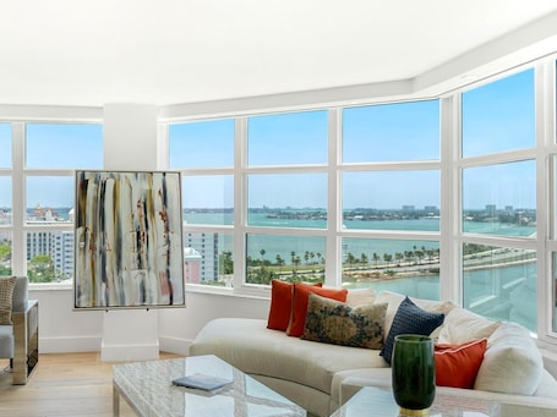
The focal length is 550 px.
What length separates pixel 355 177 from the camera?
5096 mm

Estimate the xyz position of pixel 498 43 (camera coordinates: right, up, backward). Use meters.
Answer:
(1.37, 1.03, -3.56)

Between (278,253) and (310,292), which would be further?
(278,253)

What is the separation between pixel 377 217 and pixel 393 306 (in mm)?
1124

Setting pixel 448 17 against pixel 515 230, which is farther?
pixel 515 230

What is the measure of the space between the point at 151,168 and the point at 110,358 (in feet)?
6.22

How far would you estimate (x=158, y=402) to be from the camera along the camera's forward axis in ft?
9.16

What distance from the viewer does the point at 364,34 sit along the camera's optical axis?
349 centimetres

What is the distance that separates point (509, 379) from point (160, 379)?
1.87 meters

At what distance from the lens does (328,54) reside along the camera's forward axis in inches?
154

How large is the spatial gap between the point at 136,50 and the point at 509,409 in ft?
10.1

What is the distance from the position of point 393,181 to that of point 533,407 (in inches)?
110

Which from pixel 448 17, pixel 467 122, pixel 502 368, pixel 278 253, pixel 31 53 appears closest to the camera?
pixel 502 368

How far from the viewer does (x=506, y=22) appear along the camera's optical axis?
3.28 metres

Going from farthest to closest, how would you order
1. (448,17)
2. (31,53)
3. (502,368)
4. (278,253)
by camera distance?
1. (278,253)
2. (31,53)
3. (448,17)
4. (502,368)

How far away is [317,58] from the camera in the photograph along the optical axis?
4.00 meters

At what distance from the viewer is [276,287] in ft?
14.9

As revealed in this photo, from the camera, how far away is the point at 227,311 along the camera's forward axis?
5.46 metres

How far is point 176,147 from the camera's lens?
5.85 m

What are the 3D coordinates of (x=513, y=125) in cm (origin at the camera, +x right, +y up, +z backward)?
(164, 58, -397)

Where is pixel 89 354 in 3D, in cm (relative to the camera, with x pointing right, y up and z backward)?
(-194, -150, -559)

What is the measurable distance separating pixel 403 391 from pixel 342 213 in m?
2.96

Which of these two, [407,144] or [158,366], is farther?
[407,144]
